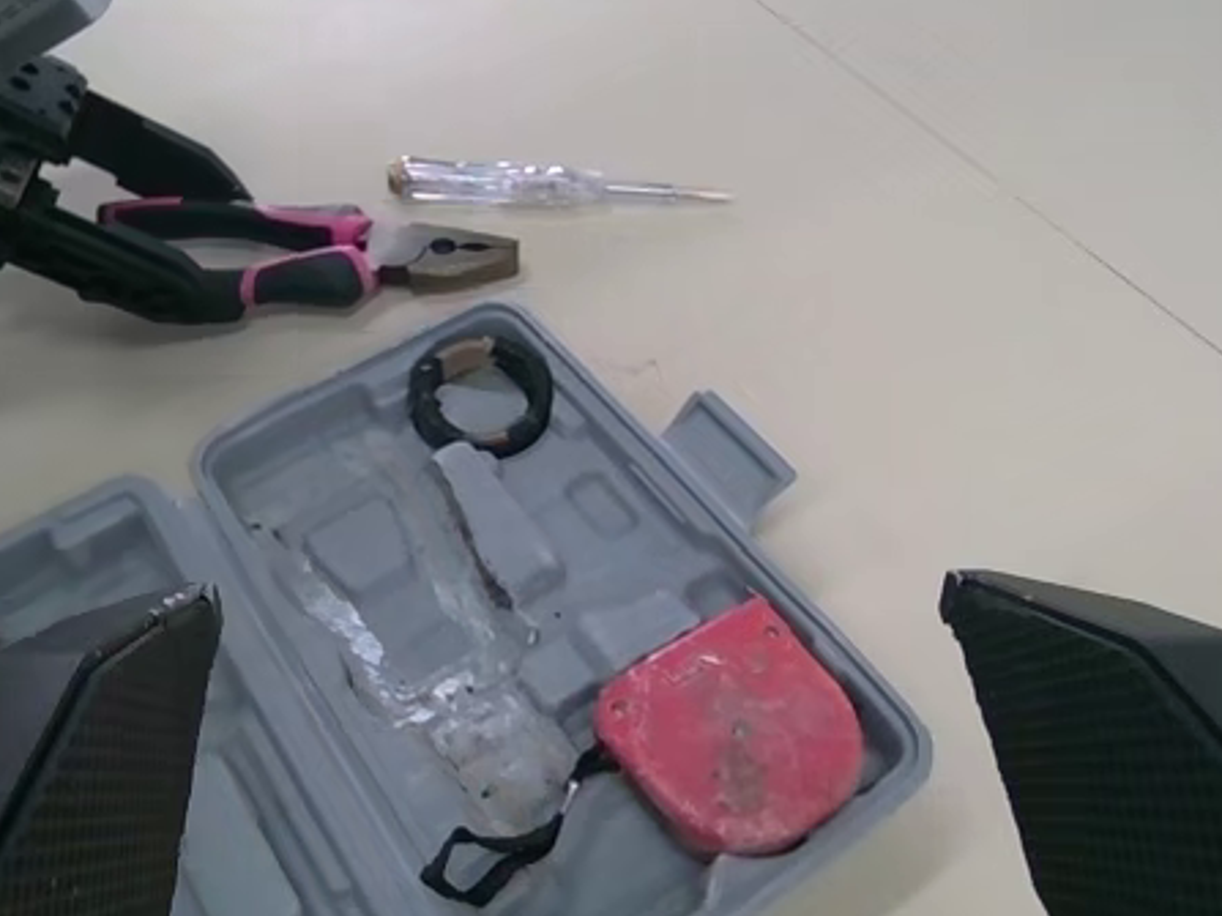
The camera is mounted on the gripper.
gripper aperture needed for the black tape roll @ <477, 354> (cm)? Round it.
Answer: 4 cm
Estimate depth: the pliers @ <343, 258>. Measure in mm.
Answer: 368 mm
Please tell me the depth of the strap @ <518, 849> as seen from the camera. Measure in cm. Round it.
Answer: 25 cm
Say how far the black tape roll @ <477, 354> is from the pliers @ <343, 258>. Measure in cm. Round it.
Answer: 7 cm
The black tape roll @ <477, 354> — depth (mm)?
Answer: 340 mm
